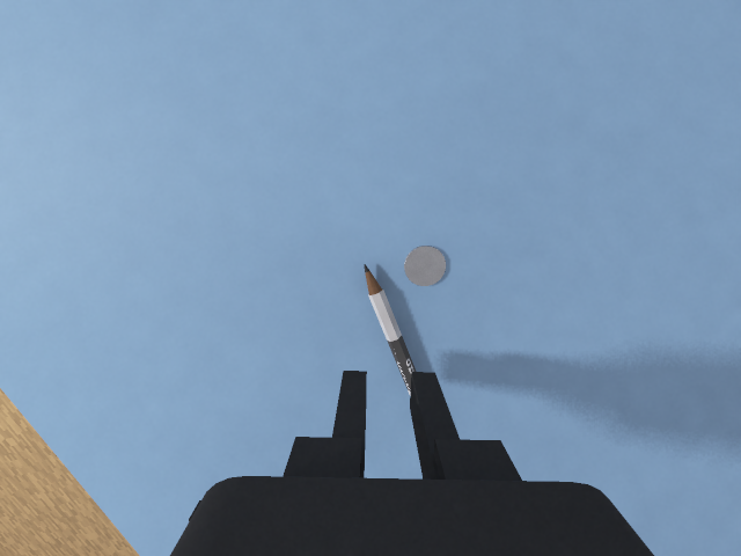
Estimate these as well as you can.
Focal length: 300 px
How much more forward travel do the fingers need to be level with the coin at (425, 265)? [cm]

3.0 cm.

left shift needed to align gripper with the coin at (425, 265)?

No.

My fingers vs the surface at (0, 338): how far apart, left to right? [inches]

9.7 in to the left.

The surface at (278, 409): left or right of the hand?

Left.

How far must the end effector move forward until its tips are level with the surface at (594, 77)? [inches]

1.1 in.

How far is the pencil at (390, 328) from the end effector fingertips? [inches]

1.3 in.

